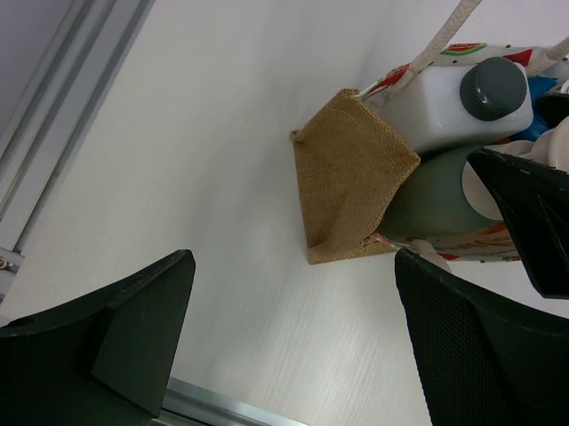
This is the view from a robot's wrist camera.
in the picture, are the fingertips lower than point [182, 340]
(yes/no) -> no
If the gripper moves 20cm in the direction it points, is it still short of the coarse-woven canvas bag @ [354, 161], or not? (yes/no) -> no
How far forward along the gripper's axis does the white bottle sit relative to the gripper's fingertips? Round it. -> 11cm
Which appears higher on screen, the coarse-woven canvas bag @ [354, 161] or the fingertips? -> the coarse-woven canvas bag @ [354, 161]
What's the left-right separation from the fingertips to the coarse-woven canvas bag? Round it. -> right 5cm
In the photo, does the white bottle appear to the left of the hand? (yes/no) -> no
